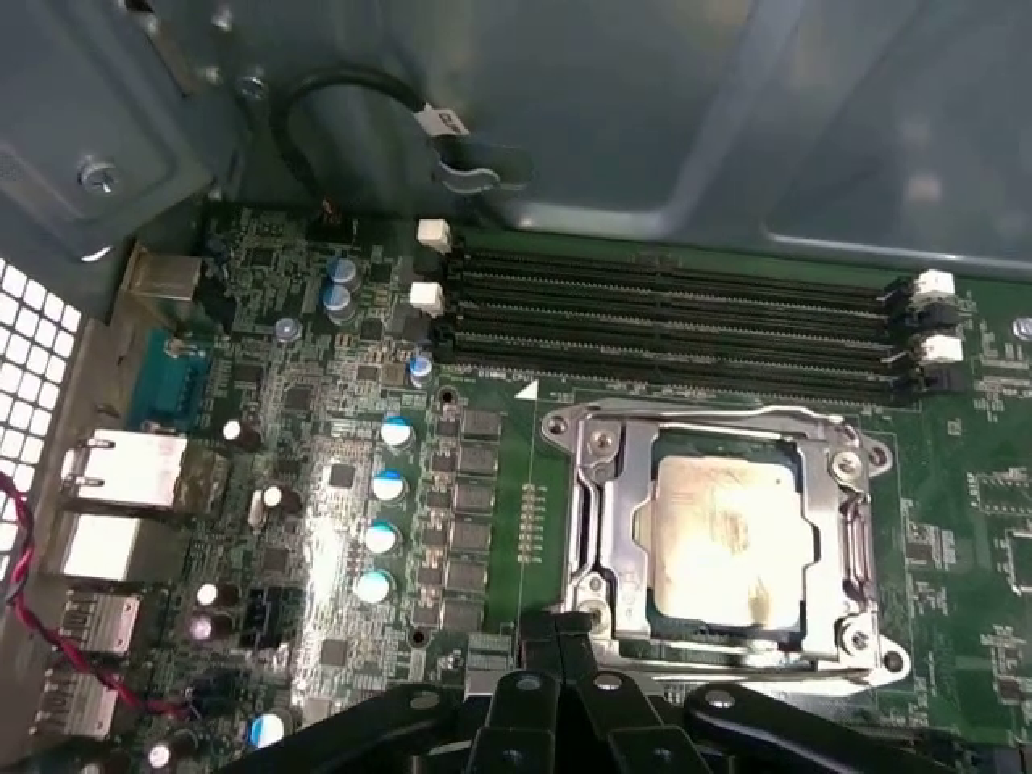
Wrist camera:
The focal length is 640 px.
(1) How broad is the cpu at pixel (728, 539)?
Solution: Approximately 1.8 in
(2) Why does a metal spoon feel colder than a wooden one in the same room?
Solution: Metal conducts heat away from your hand faster than wood does.
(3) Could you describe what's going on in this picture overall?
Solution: The inside of an open computer case is shown, with a green circuit board covered in small electronic parts. A square metal chip sits in a silver bracket below a row of long black slots. Black gripper fingers reach in from the bottom edge.
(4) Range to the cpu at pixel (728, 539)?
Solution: Approximately 6.7 in
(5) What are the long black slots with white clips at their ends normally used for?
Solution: They hold memory modules for the computer.
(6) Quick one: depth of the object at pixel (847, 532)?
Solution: Approximately 6.9 in
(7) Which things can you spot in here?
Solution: A green motherboard, a processor in a metal bracket, memory slots, capacitors, metal ports, a black cable, a red and black twisted wire, a grey case and a black gripper.
